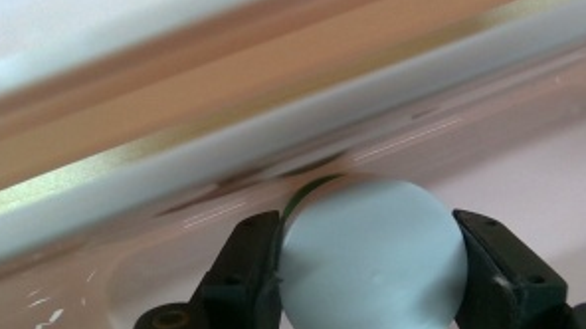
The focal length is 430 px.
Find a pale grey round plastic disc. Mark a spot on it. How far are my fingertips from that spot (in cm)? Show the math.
Where the fingertips would meet: at (361, 246), depth ~ 11.4 cm
Pale grey round plastic disc: at (373, 252), depth ~ 8.9 cm
Ahead = object depth - fingertip depth = 8.9 - 11.4 = -2.5 cm
Right of the fingertips ~ 0.0 cm
Down from the fingertips ~ 0.0 cm
Total distance = sqrt(ahead**2 + right**2 + down**2) = sqrt((-2.5)**2 + 0.0**2 + 0.0**2) = 2.5 cm
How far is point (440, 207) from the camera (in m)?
0.091
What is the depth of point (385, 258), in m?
0.089
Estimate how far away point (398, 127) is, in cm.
15.3
